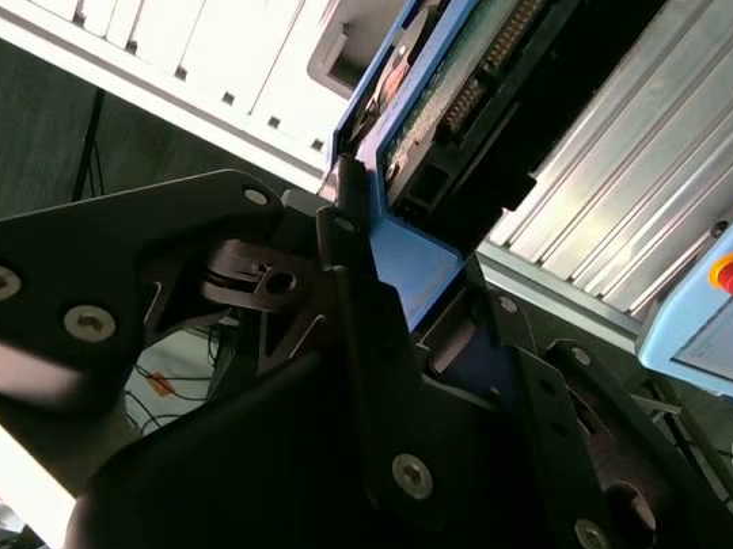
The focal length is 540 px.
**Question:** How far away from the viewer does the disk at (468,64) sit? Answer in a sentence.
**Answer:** Its depth is about 4.8 in.

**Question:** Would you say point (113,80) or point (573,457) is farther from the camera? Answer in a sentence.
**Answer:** It would be point (113,80).

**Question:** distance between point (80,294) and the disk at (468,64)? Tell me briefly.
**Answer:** Straight line: 3.7 in.

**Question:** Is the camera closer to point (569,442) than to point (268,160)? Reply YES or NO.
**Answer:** YES

